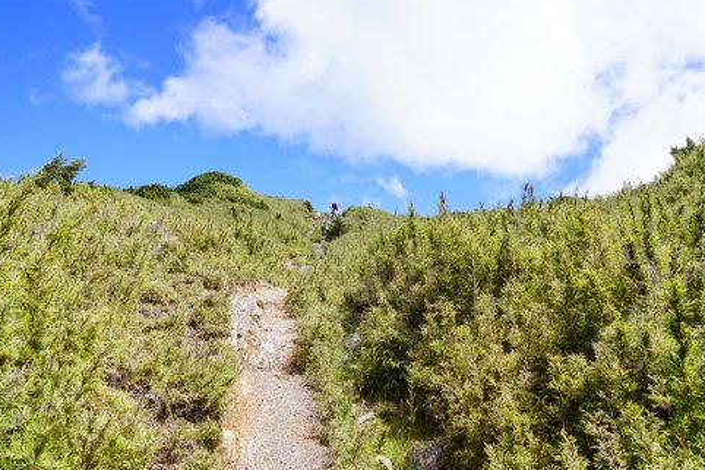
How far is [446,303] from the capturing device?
1358 cm

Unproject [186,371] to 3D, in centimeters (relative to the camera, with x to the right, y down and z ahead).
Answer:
(-431, 351, 1102)

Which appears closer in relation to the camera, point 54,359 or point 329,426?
point 54,359

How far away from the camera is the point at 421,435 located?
1234cm

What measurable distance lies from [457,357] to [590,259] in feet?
13.8

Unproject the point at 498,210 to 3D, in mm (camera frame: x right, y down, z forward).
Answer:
(6341, -1108, 18156)

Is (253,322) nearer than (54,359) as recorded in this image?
No

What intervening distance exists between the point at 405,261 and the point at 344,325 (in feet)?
14.5

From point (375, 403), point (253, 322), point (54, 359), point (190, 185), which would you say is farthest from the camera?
point (190, 185)

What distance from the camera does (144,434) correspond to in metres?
7.83

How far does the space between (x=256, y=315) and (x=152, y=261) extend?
5165mm

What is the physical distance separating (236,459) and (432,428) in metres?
5.51

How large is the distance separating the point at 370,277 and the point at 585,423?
13282 mm

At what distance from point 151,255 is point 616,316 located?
14.6 m

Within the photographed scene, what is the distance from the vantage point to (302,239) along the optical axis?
128 feet

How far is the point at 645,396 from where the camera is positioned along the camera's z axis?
692 cm

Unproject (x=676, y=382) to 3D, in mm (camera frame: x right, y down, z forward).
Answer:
(4872, 2210, 6403)

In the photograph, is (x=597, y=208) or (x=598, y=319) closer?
(x=598, y=319)

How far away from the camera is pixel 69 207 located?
1192 cm

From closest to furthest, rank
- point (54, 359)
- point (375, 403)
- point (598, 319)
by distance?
point (54, 359) < point (598, 319) < point (375, 403)

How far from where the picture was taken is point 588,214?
13.5 metres

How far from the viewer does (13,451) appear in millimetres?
5242

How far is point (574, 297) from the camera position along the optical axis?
32.9 ft
